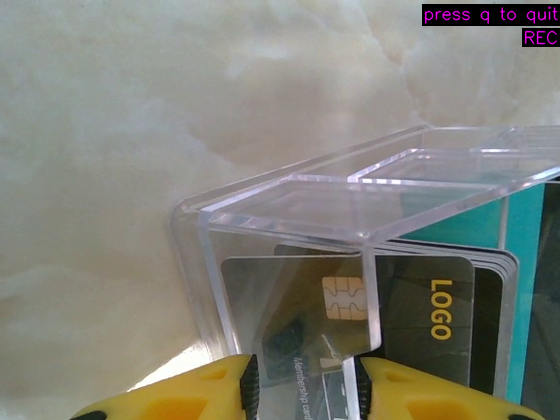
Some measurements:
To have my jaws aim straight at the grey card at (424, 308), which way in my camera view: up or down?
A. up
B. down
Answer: A
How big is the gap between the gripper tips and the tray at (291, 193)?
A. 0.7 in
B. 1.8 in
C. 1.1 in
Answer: B
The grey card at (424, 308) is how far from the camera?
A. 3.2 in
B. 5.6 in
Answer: A
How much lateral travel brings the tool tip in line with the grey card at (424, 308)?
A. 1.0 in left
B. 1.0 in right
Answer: B
